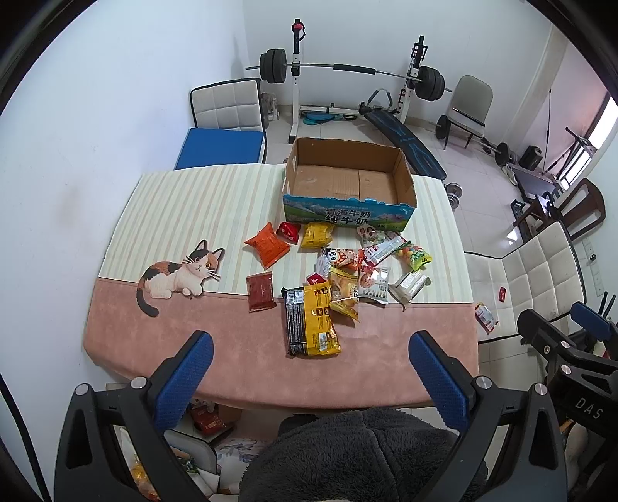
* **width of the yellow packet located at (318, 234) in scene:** 71 millimetres
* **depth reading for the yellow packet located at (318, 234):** 607 millimetres
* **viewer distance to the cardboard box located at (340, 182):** 712 millimetres
